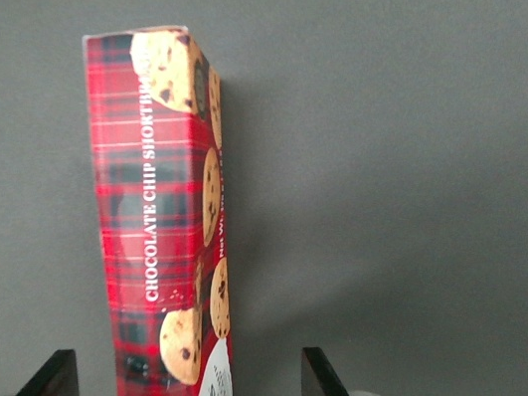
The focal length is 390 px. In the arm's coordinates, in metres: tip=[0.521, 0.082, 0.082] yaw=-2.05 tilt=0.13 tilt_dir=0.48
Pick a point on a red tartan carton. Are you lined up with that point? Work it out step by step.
Red tartan carton: at (153, 84)
Where the gripper would land: (186, 349)
Error right in the image ~ -0.007 m
Error up in the image ~ 0.105 m
Image right, in the arm's axes = (cos(yaw), sin(yaw)) = (cos(-2.05), sin(-2.05)) = (-0.461, -0.887)
Image up, in the arm's axes = (-sin(yaw), cos(yaw)) = (0.887, -0.461)
Move = error right * image right + error up * image up = -0.007 * (-0.461, -0.887) + 0.105 * (0.887, -0.461) = (0.096, -0.042) m
Goal = tip + move = (0.521, 0.082) + (0.096, -0.042) = (0.617, 0.040) m
Length of the move = sqrt(0.096**2 + (-0.042)**2) = 0.105 m
Lined up (within 0.02 m)? 0.105 >= 0.02, so no
